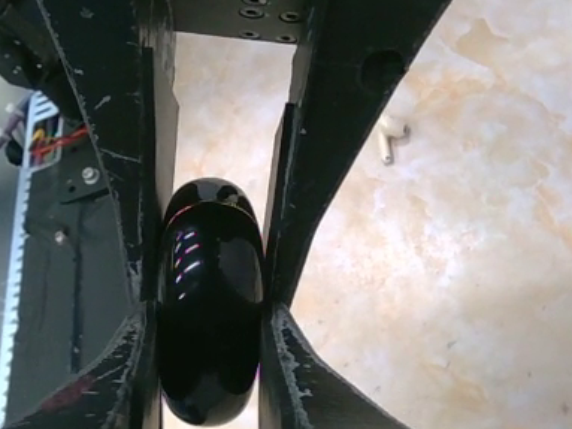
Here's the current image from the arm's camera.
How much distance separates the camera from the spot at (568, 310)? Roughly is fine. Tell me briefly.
34cm or so.

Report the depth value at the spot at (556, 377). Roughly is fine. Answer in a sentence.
It's roughly 33cm from the lens.

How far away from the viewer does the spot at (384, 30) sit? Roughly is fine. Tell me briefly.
Maybe 11cm.

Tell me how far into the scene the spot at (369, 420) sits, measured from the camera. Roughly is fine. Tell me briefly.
8cm, roughly.

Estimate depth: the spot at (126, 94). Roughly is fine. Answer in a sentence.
I'd estimate 12cm.

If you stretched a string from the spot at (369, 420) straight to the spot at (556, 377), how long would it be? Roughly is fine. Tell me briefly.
Straight line: 28cm.

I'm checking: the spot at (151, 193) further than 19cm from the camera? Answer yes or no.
no

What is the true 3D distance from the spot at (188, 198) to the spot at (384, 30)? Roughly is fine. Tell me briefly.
Around 6cm, point to point.

